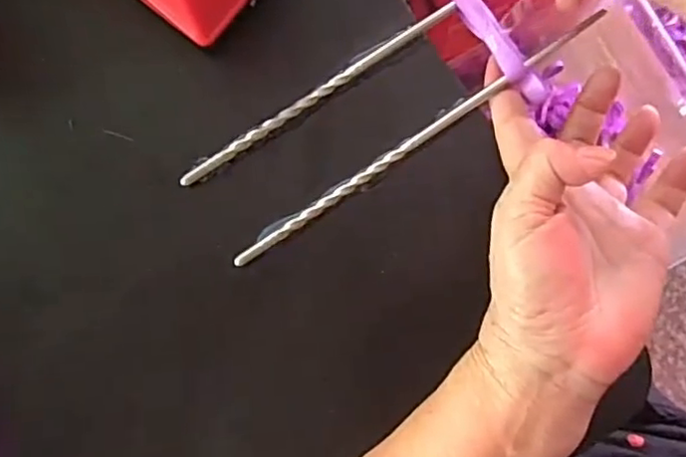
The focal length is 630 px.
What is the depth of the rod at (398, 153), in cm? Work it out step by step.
Opposite edges: (234, 263), (602, 17)
Actual size ≈ 22.3 cm
Apparent size = √((602 − 234)² + (263 − 17)²) = 443 px
Distance from the camera = focal length × actual size / apparent size = 630 × 22.3 / 443 = 31.7 cm
